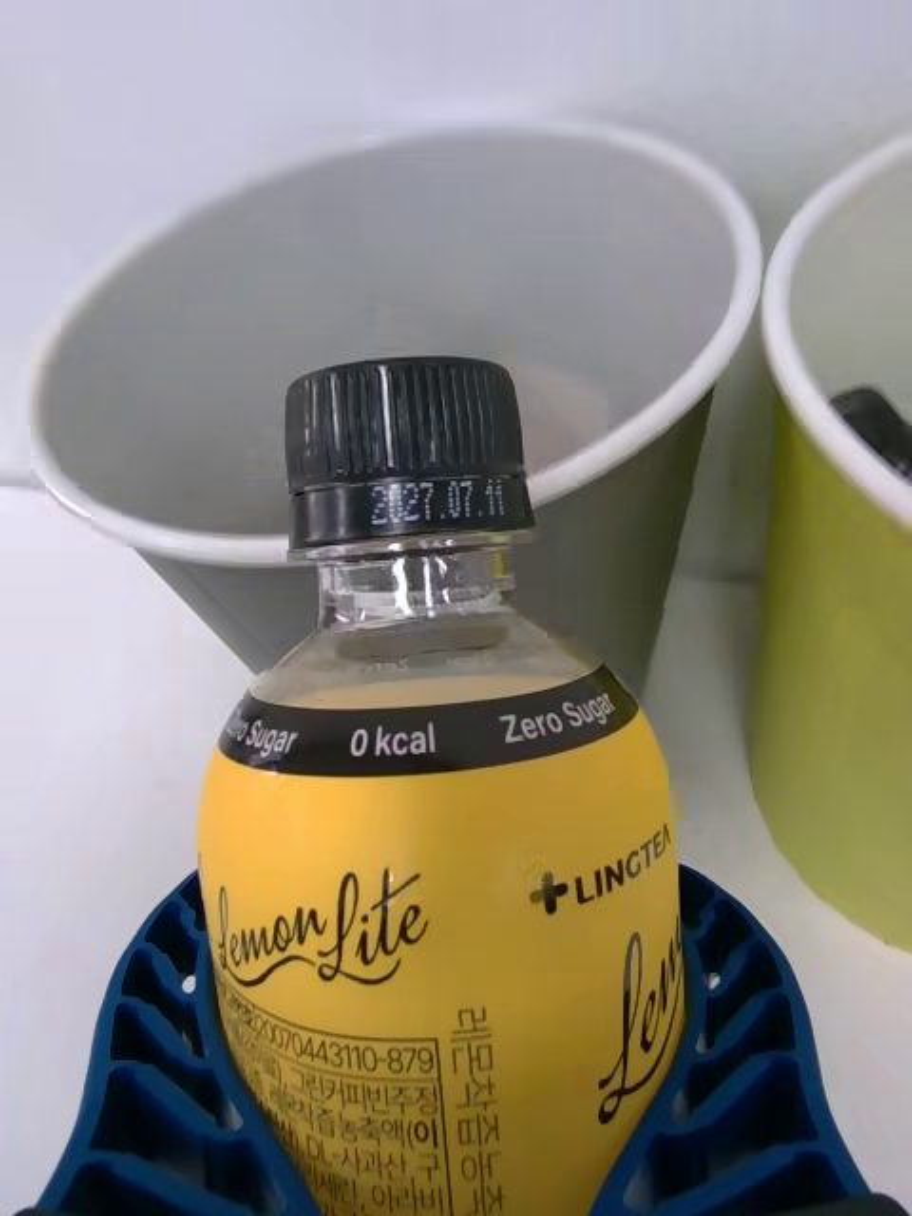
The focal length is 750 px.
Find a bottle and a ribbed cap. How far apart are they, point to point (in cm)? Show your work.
Bottle: at (441, 893), depth ≈ 7.7 cm
Ribbed cap: at (365, 483), depth ≈ 9.2 cm
Gap in the image plane ≈ 4.6 cm
Depth gap = 9.2 − 7.7 = 1.5 cm
Total distance = √(gap in the image plane² + depth gap²) = √(4.6² + 1.5²) = 4.8 cm
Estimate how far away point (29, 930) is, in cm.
35.6
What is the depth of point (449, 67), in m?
0.240
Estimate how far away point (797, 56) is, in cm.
21.2
